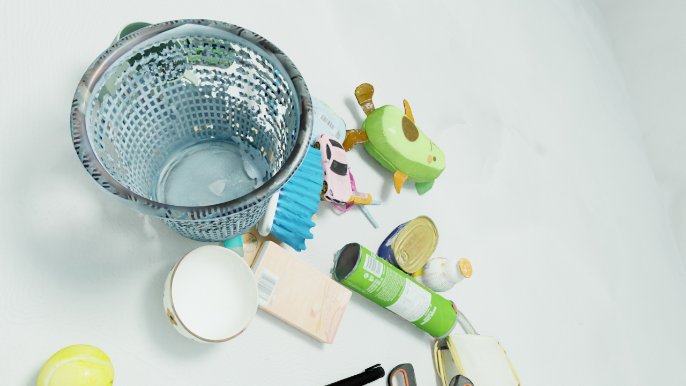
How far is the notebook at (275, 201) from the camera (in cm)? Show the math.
Opposite edges: (316, 99), (245, 258)
Actual size across the line of sight ~ 25.0 cm
Size in the image = sqrt((316 - 245)**2 + (258 - 99)**2) = 174 px
Focal length ~ 490 px
Depth = focal length * actual size / size in the image = 490 * 25.0 / 174 = 70.4 cm
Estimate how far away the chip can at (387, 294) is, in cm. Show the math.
Opposite edges: (336, 255), (453, 328)
Actual size across the line of sight ~ 22.7 cm
Size in the image = sqrt((453 - 336)**2 + (328 - 255)**2) = 138 px
Depth = focal length * actual size / size in the image = 490 * 22.7 / 138 = 80.6 cm
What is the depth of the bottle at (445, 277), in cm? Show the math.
Opposite edges: (422, 284), (466, 258)
Actual size across the line of sight ~ 9.1 cm
Size in the image = sqrt((466 - 422)**2 + (284 - 258)**2) = 51 px
Depth = focal length * actual size / size in the image = 490 * 9.1 / 51 = 87.4 cm
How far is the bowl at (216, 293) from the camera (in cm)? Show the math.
Opposite edges: (211, 244), (211, 343)
Actual size across the line of sight ~ 11.8 cm
Size in the image = 343 - 244 = 99 px
Depth = focal length * actual size / size in the image = 490 * 11.8 / 99 = 58.4 cm
